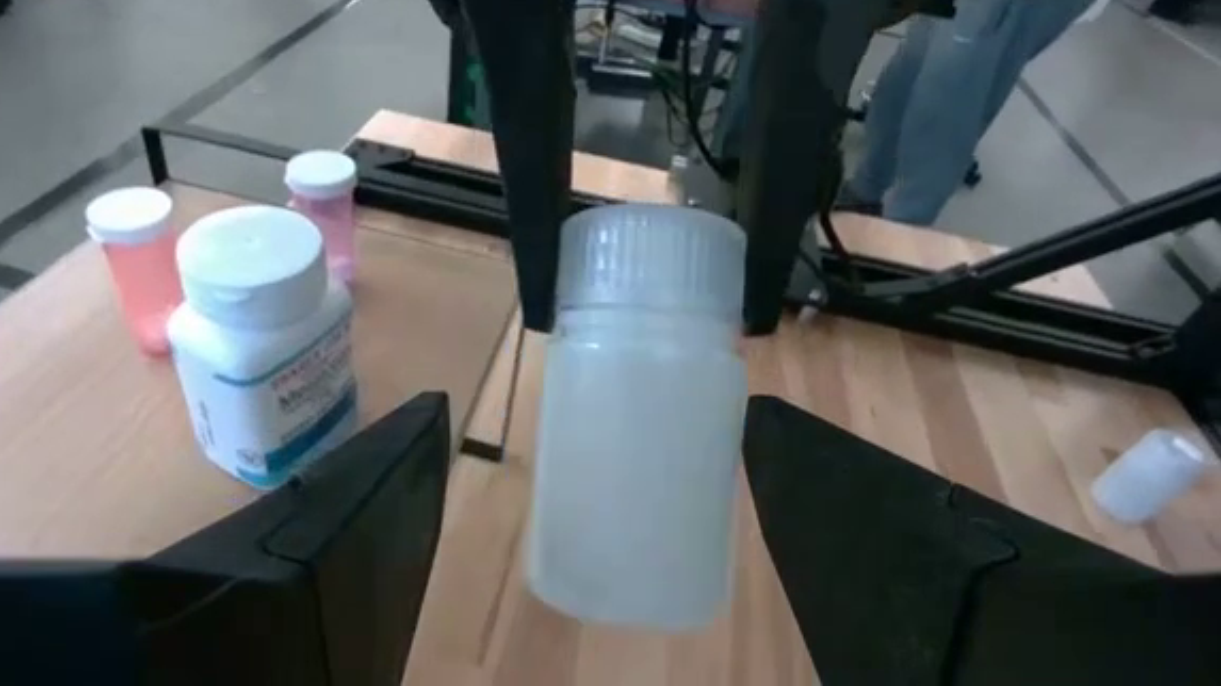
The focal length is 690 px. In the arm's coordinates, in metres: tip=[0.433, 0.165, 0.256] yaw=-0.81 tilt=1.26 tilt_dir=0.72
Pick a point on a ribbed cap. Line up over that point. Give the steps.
Ribbed cap: pixel (650, 260)
Where the gripper would land: (612, 428)
Error right in the picture: about 0.004 m
Error up in the picture: about 0.019 m
Picture right, in the arm's axes = (cos(yaw), sin(yaw)) = (cos(-0.81), sin(-0.81)) = (0.689, -0.724)
Picture up, in the arm's axes = (-sin(yaw), cos(yaw)) = (0.724, 0.689)
Move = error right * picture right + error up * picture up = 0.004 * (0.689, -0.724) + 0.019 * (0.724, 0.689) = (0.017, 0.010) m
New position = tip + move = (0.433, 0.165) + (0.017, 0.010) = (0.450, 0.175) m
Length of the move = sqrt(0.017^2 + 0.010^2) = 0.01972 m
Lined up already (within 0.02 m)? 0.01972 < 0.02, so yes
